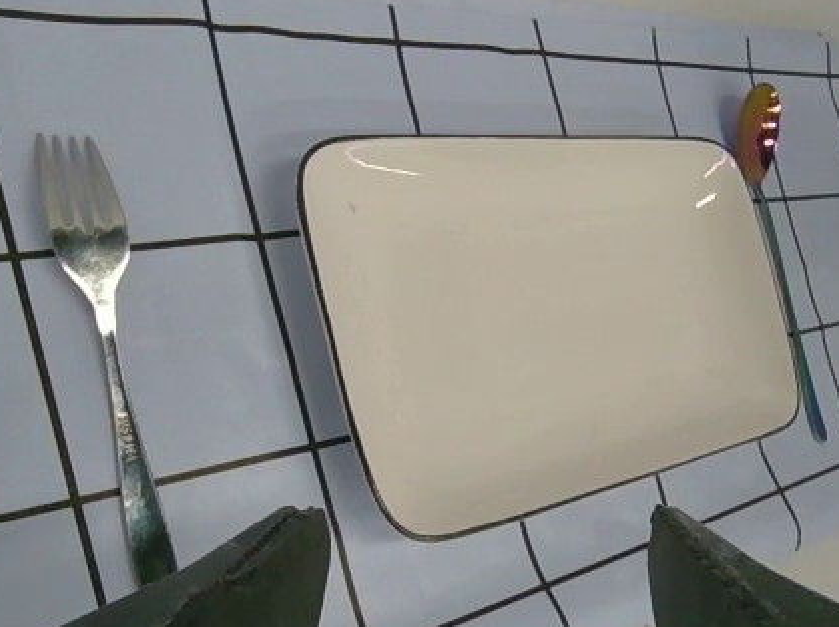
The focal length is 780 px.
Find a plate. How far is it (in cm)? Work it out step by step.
Location: (555, 319)
Edges: (510, 137), (595, 491)
Span in pixels = √((595 - 510)² + (491 - 137)²) = 364 px
Physical span ≈ 15.5 cm
Depth = focal length × physical span / span in pixels = 780 × 15.5 / 364 = 33.2 cm
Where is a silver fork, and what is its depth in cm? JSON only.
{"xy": [80, 204], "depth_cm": 26.0}
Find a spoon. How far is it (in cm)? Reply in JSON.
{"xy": [764, 110], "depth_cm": 43.9}
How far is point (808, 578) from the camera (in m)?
0.435
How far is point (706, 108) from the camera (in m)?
0.448
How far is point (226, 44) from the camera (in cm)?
29.8
